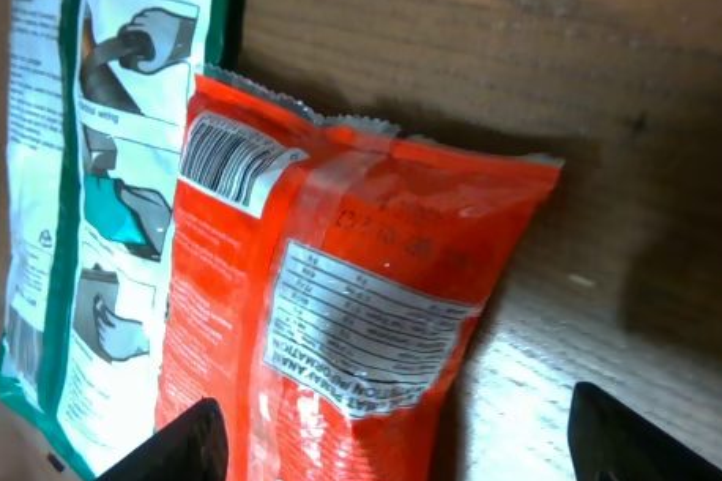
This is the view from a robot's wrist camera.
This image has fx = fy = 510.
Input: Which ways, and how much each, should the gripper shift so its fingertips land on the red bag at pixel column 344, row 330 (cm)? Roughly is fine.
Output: 1 centimeter left, then 1 centimeter up, then 2 centimeters forward.
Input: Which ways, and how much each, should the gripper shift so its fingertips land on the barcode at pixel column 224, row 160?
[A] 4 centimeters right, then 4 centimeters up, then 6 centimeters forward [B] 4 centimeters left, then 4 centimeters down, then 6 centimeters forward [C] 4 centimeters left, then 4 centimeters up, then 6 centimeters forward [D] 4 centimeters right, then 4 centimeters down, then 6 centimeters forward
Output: C
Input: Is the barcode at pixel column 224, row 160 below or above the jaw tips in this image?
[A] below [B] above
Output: B
